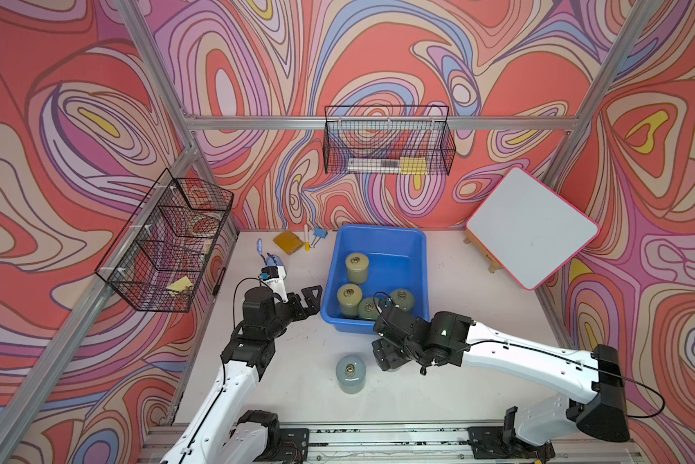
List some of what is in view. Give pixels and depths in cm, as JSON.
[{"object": "yellow sponge in basket", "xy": [184, 283], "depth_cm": 72.7}, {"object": "white board pink frame", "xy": [531, 236], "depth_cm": 97.8}, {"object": "clear tube in basket", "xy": [375, 166], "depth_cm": 83.6}, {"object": "yellow square pad", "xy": [288, 241], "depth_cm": 118.0}, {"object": "wooden easel stand", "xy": [471, 237], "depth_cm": 113.2}, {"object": "blue binder clip", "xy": [318, 233], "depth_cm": 120.9}]
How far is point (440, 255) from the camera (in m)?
1.144
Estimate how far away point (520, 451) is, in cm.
64.0
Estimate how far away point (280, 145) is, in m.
0.987
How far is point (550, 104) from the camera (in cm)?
89.3
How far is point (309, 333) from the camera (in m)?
0.948
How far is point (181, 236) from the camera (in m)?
0.837
